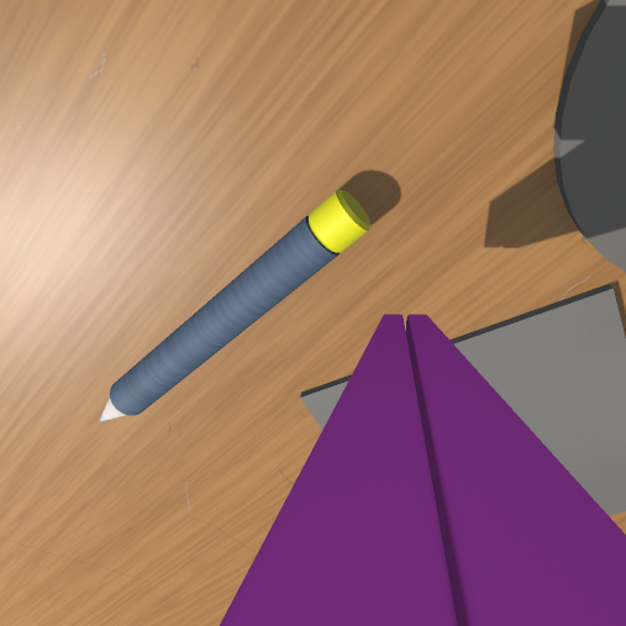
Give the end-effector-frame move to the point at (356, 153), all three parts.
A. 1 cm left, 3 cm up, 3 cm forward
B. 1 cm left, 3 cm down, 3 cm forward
A

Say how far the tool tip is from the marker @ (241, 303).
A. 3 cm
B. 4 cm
B

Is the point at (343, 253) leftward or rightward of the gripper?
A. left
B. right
A

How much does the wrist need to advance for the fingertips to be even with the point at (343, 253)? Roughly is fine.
3 cm.

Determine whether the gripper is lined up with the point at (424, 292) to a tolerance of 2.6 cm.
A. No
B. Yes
B

